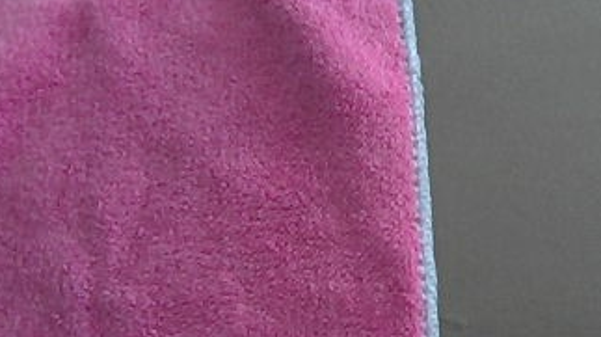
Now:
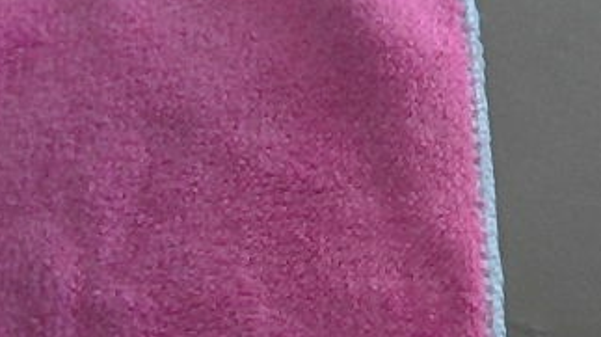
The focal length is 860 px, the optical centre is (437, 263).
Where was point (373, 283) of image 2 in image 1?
[330, 285]
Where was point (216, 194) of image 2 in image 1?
[202, 211]
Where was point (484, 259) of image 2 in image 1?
[421, 265]
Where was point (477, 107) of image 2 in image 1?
[417, 138]
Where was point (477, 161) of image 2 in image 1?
[416, 183]
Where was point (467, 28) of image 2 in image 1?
[410, 71]
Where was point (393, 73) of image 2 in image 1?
[347, 111]
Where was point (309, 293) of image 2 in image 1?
[279, 293]
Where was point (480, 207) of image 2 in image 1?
[419, 222]
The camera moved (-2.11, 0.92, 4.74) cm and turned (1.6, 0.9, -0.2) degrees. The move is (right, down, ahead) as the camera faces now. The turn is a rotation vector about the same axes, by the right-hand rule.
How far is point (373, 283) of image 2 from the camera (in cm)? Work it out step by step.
In image 1: (330, 285)
Lens distortion: small
Corrected for the turn = (330, 285) rotated by (-1.6, -0.9, 0.2) degrees = (316, 309)
Disparity in x = 316 - 373 = -57 px
Pixels from centre = 316 - 437 = -121 px
Depth = (focal length * move right - pixels from centre * move ahead) / disparity = (860 * (-2.11) - (-121) * 4.74) / (-57) = (-1814.6 - (-573.54)) / (-57) = -1241.06 / (-57) = 21.8 cm
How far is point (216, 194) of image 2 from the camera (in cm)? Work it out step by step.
In image 1: (202, 211)
Lens distortion: small
Corrected for the turn = (202, 211) rotated by (-1.6, -0.9, 0.2) degrees = (188, 234)
Disparity in y = 234 - 194 = 40 px
Pixels from centre = 234 - 263 = -29 px
Depth = (focal length * move down - pixels from centre * move ahead) / disparity = (860 * 0.92 - (-29) * 4.74) / 40 = (791.2 - (-137.46)) / 40 = 928.66 / 40 = 23.2 cm
